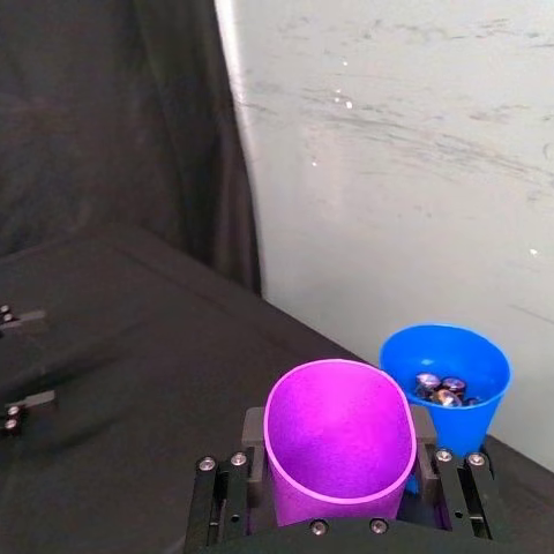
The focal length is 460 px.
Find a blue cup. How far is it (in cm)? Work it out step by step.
Pixel: (444, 351)
Edges: (417, 326), (489, 425)
Apparent span = sqrt((489 - 417)^2 + (425 - 326)^2) = 122 px
Physical span: about 6.3 cm
Depth = focal length * physical span / apparent span = 460 * 6.3 / 122 = 23.8 cm
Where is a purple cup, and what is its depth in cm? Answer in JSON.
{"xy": [339, 432], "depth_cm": 17.2}
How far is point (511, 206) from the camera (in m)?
0.567
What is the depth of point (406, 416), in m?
0.150
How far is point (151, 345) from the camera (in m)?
0.519
